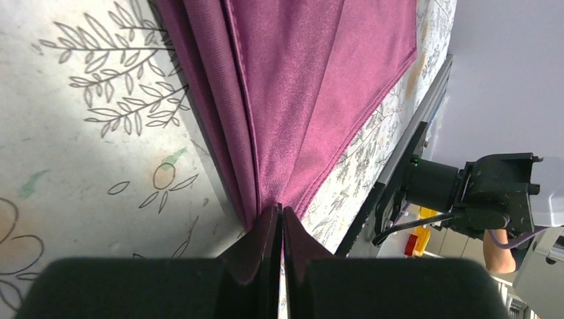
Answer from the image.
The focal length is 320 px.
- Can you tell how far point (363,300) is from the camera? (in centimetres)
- Point (363,300) sits about 3.1cm away.
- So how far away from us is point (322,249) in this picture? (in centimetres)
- Close to 9.0cm.
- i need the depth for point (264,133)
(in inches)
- About 5.2in.
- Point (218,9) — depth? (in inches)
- About 3.7in.
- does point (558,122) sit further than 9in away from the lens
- yes
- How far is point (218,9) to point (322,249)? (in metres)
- Around 0.076m, point to point.
